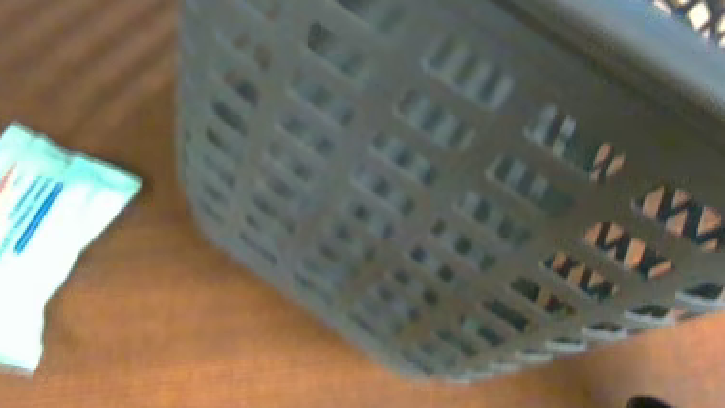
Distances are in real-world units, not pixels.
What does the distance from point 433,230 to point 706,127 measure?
0.362ft

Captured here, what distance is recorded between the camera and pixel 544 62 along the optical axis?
0.502ft

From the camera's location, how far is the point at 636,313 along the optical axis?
21.2cm

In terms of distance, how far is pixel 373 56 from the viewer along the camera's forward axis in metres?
0.184

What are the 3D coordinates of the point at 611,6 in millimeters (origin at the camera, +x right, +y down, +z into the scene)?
(48, -39, 126)

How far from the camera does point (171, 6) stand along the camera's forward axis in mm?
467

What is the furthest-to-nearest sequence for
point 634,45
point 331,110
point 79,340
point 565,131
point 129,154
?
point 129,154
point 79,340
point 331,110
point 565,131
point 634,45

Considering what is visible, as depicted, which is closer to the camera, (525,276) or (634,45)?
(634,45)

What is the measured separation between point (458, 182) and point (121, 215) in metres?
0.240

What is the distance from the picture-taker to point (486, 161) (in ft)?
0.623

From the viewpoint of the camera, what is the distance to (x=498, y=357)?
0.280m

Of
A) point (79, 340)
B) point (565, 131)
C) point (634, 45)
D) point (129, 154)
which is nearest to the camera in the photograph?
point (634, 45)

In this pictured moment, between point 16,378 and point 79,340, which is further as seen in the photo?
point 79,340

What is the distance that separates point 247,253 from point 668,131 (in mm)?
249

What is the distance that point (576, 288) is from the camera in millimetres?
212

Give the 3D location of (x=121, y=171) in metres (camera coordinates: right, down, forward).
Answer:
(-0.152, -0.021, 0.380)

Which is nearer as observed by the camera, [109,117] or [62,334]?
[62,334]

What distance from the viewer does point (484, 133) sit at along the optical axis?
0.592ft

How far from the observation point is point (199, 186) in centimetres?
31.5

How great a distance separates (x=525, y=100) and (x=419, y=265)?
0.103 metres

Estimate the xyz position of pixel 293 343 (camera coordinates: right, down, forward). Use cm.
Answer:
(-4.1, 8.3, 36.4)

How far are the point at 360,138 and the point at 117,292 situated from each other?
200 mm

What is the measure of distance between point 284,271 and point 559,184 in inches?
7.40
